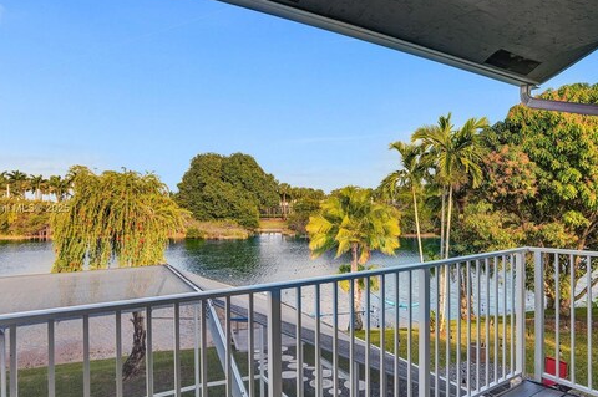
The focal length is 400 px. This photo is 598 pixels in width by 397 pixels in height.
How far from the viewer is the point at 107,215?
12.5 m

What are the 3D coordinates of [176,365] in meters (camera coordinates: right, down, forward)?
(-0.44, 0.60, 1.45)

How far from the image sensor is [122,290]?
28.9 ft

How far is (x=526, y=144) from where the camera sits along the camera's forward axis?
11.4 m

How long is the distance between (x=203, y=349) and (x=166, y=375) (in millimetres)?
10556

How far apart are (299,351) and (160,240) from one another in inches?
456

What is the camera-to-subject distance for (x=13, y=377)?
121 centimetres

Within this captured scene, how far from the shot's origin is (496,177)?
39.3 ft

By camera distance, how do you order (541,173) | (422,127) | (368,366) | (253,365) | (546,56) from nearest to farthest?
1. (253,365)
2. (368,366)
3. (546,56)
4. (541,173)
5. (422,127)

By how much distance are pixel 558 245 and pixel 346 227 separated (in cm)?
703

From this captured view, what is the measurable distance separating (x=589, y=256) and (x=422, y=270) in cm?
119

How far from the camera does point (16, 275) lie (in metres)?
9.90

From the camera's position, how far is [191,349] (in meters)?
11.9

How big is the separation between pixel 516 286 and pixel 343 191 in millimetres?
13113

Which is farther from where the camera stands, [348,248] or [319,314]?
[348,248]

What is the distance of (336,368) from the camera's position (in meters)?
1.78

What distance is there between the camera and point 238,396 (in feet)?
14.6

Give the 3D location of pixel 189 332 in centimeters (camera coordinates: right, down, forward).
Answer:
(-309, 383, 1142)

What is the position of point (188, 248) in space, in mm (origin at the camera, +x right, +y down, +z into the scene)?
(-4187, 1920, 15407)

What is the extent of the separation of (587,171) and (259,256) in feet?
39.2

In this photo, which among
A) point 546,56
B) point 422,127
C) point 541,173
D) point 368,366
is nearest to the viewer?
point 368,366

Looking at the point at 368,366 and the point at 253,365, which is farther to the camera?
the point at 368,366

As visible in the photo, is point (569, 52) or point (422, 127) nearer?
point (569, 52)
